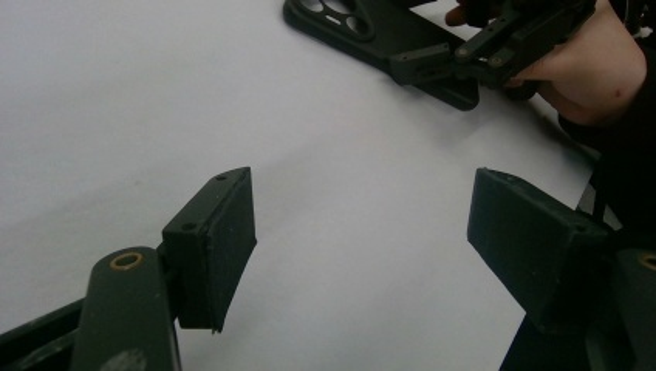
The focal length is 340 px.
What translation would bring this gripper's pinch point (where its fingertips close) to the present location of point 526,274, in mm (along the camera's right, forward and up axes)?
(38, -31, -20)

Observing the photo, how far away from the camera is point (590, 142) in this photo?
0.294 metres

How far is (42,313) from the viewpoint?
0.386ft

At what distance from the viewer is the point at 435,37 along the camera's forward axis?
0.277 meters

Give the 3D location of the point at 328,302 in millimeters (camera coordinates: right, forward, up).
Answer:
(0, 161, -56)

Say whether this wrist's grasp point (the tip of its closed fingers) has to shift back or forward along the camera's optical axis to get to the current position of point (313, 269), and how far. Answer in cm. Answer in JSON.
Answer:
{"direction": "forward", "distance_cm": 5.3}

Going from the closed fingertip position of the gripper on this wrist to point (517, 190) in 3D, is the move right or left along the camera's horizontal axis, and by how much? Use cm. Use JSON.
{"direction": "right", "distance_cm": 3.9}

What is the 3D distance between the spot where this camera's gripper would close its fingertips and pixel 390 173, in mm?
103

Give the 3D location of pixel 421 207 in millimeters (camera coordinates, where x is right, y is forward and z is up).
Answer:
(58, 209, -14)

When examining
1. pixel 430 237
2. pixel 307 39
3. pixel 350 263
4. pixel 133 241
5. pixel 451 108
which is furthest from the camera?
pixel 451 108

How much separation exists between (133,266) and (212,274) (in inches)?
0.58

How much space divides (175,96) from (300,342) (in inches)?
5.31

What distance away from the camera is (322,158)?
0.193m

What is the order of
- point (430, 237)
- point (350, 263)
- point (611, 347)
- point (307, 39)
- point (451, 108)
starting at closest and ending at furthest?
point (611, 347)
point (350, 263)
point (430, 237)
point (307, 39)
point (451, 108)

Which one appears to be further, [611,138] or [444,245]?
[611,138]

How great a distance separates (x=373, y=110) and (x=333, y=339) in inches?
5.65

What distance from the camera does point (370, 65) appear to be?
0.796ft

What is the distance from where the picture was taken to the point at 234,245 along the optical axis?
0.082 metres

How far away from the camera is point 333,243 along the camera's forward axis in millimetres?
175

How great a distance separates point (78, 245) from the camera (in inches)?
5.10

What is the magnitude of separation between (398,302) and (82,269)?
0.142 m

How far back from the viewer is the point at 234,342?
0.453ft

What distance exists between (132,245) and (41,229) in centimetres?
3.2

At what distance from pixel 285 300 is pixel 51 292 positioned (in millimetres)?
88

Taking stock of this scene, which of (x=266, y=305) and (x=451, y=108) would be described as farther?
(x=451, y=108)

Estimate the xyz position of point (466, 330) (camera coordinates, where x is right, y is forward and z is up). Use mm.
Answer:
(77, 186, -81)

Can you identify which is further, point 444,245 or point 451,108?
point 451,108
